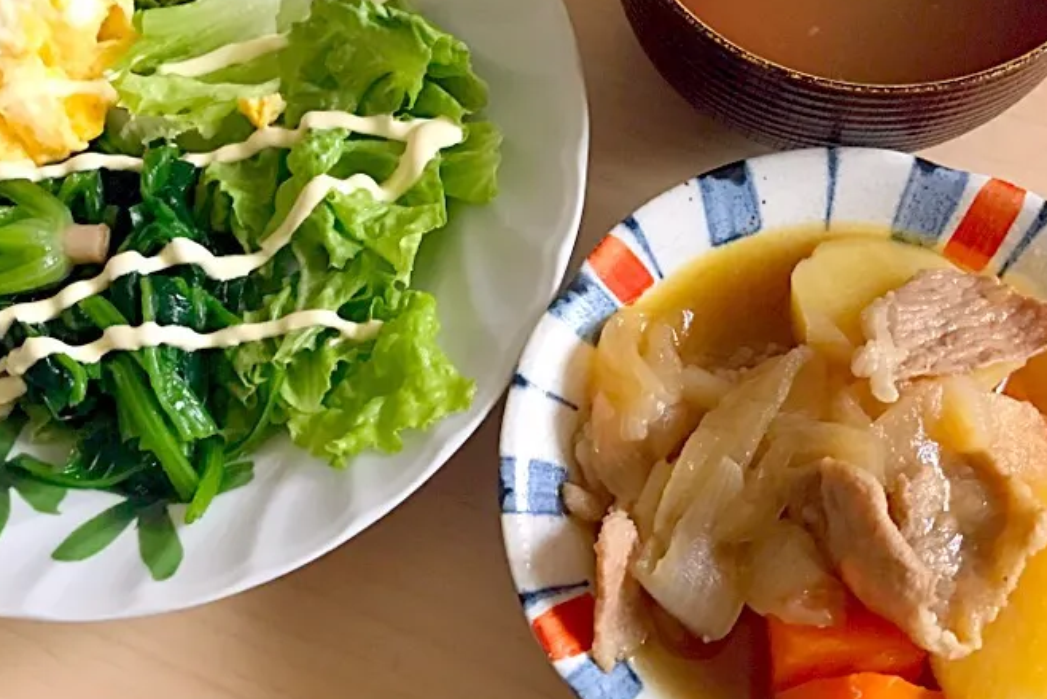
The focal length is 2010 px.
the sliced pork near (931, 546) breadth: 0.048 m
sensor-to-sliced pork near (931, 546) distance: 0.444 m
